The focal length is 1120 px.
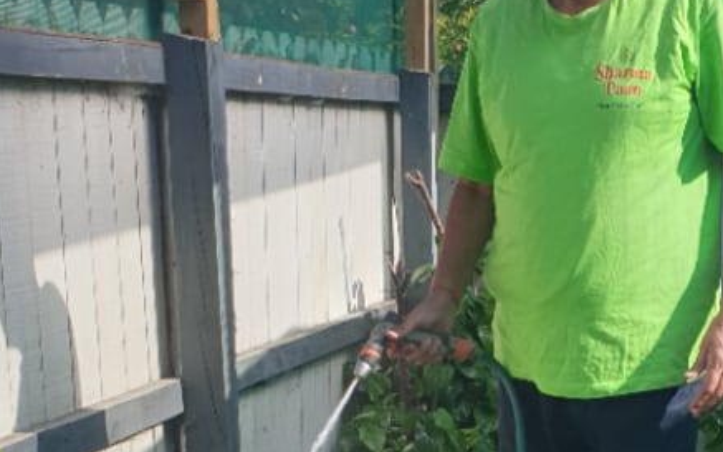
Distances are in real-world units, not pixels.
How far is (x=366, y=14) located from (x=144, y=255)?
4.98ft

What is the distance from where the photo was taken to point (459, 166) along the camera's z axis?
7.25 ft

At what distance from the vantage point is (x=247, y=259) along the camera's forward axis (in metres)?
3.01

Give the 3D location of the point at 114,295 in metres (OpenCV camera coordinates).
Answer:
(-0.53, 0.15, 2.51)

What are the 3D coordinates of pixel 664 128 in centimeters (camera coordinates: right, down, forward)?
(52, -17, 190)

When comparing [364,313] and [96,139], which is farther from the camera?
[364,313]

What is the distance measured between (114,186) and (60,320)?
0.34m

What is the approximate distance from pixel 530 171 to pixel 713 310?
0.42 meters

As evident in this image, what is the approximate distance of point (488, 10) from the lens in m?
2.13

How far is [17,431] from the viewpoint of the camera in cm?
222

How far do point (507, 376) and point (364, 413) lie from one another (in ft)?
4.54

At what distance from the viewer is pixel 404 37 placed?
4.08 metres

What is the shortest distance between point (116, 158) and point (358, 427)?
1.24 metres

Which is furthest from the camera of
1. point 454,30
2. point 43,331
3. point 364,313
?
point 454,30

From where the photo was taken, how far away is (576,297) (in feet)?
6.40

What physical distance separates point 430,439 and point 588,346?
4.89 feet

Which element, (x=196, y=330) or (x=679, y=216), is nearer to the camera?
(x=679, y=216)

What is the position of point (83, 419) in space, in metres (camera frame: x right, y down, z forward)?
(-0.56, 0.40, 2.34)

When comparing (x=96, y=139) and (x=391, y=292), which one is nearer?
(x=96, y=139)

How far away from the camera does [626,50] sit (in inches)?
75.0

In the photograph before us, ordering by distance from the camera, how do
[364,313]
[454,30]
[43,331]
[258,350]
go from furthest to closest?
[454,30]
[364,313]
[258,350]
[43,331]

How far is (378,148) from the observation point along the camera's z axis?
3.90 metres

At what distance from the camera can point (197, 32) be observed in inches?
104
